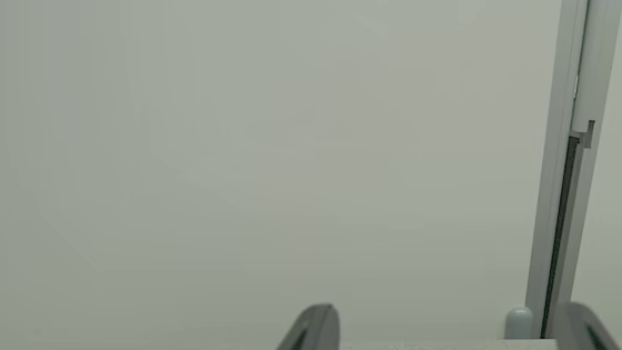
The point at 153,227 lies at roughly 73.7 cm from the camera.
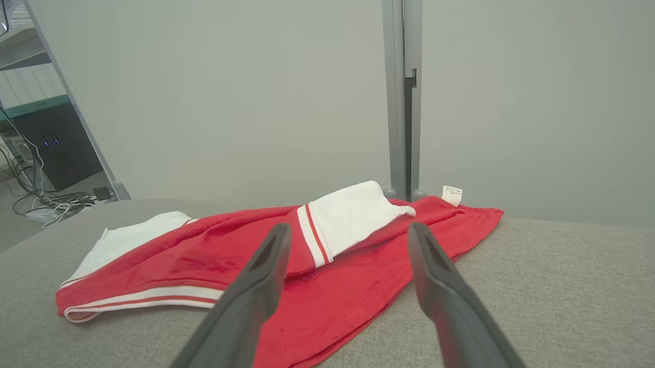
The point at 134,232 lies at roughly 39.4 cm from the camera.
